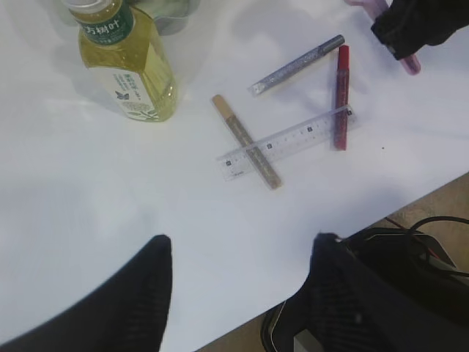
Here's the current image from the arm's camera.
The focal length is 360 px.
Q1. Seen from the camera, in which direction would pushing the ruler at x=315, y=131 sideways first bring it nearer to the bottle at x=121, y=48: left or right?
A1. Left.

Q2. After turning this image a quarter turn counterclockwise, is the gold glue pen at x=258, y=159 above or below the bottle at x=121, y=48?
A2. Above.

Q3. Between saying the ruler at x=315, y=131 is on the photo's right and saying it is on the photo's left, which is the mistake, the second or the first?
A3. The second.

